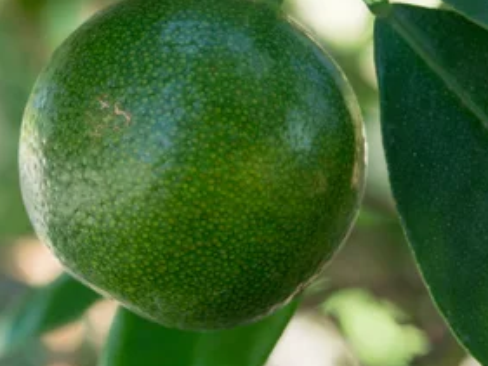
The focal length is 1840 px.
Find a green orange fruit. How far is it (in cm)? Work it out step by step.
Location: (193, 156)
Endpoints: (44, 70), (339, 243)
Apparent size = sqrt((339 - 44)**2 + (243 - 70)**2) = 342 px
Actual size ~ 5.5 cm
Distance = focal length * actual size / apparent size = 1840 * 5.5 / 342 = 29.6 cm
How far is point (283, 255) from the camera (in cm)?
29.8
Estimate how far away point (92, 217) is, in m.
0.30
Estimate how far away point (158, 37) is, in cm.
30.1
